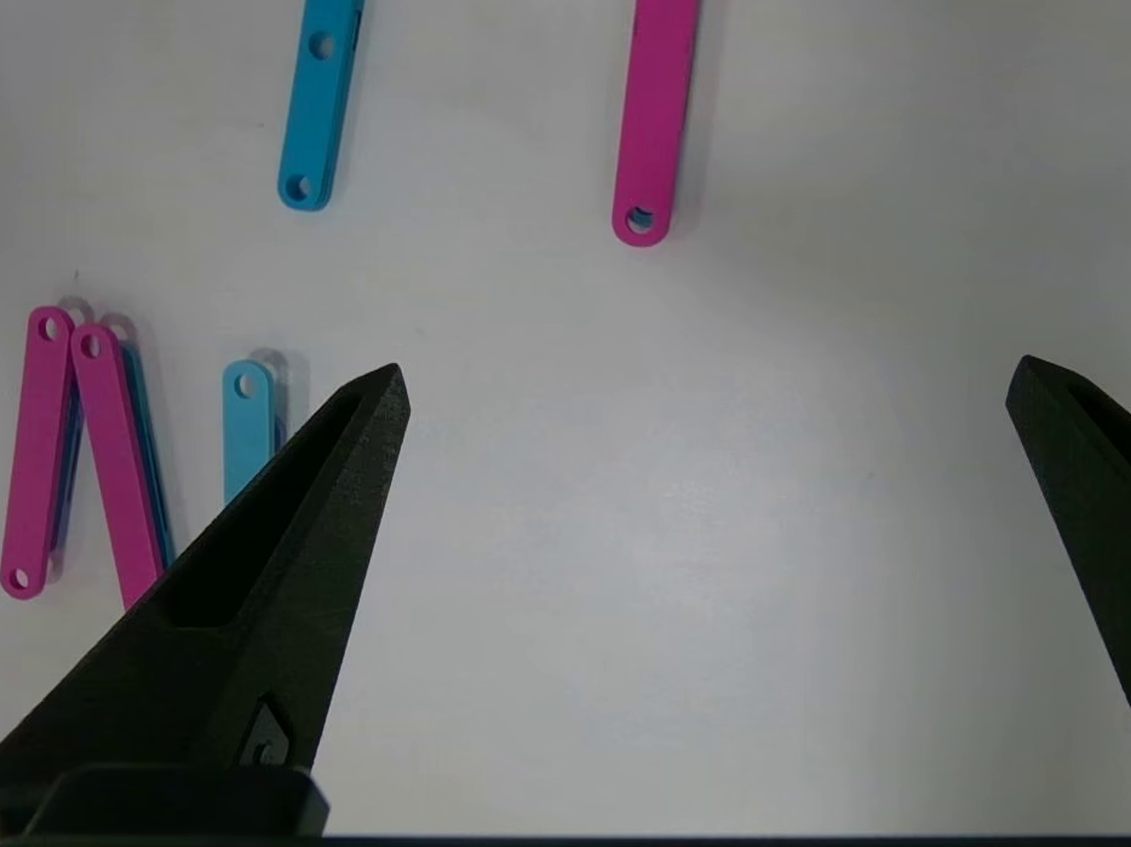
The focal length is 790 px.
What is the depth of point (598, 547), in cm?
29.3
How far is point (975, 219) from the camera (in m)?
0.254
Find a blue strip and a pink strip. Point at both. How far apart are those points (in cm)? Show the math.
Blue strip: at (327, 107), depth ≈ 28.0 cm
Pink strip: at (649, 80), depth ≈ 25.5 cm
Gap in the image plane ≈ 11.5 cm
Depth gap = 28.0 − 25.5 = 2.5 cm
Straight-line distance = √(gap in the image plane² + depth gap²) = √(11.5² + 2.5²) = 11.8 cm
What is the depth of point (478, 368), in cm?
29.2
